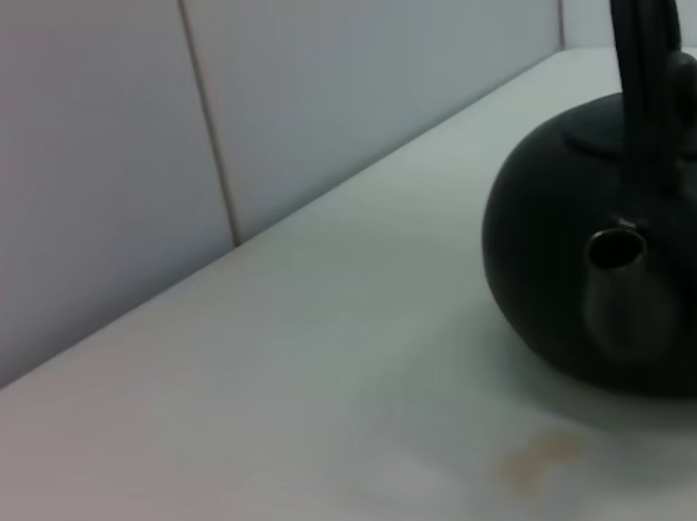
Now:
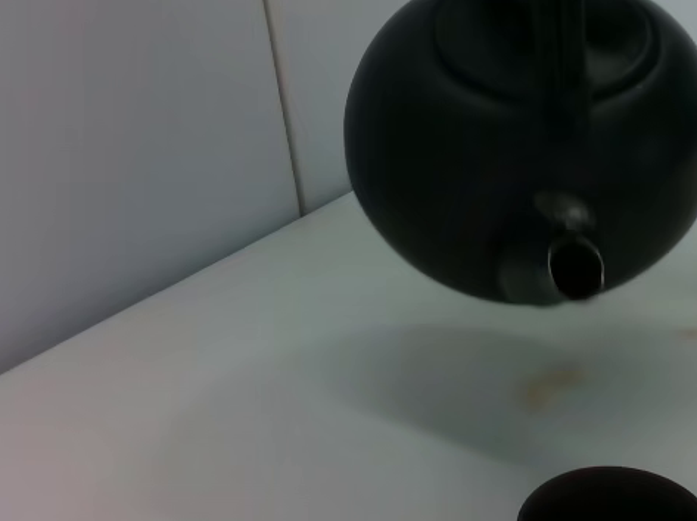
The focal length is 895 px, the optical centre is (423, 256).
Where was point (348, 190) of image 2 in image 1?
[289, 211]
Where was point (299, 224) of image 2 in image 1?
[234, 256]
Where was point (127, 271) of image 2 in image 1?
[26, 328]
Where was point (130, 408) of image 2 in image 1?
[25, 514]
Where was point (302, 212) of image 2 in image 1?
[237, 241]
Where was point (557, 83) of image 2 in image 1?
moved
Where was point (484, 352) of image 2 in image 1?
[458, 418]
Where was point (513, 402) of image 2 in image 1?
[499, 488]
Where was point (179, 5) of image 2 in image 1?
[73, 9]
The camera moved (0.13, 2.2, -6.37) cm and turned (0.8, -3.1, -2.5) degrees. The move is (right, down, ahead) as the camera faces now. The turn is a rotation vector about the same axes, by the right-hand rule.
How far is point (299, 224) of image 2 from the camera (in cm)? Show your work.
In image 1: (234, 256)
Lens distortion: small
Without the rotation = (234, 256) rotated by (-0.8, 3.1, 2.5) degrees = (284, 261)
Shift in y = 261 - 224 = 37 px
Pixels from centre = 261 - 256 = 5 px
Depth = (focal length × move down - pixels from centre × move ahead) / shift = (895 × 2.2 - 5 × (-6.37)) / 37 = (1969 - (-31.85)) / 37 = 2000.85 / 37 = 54.1 cm
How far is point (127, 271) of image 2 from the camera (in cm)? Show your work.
In image 1: (26, 328)
Lens distortion: small
Without the rotation = (26, 328) rotated by (-0.8, 3.1, 2.5) degrees = (79, 323)
Shift in y = 323 - 271 = 52 px
Pixels from centre = 323 - 256 = 67 px
Depth = (focal length × move down - pixels from centre × move ahead) / shift = (895 × 2.2 - 67 × (-6.37)) / 52 = (1969 - (-426.79)) / 52 = 2395.79 / 52 = 46.1 cm
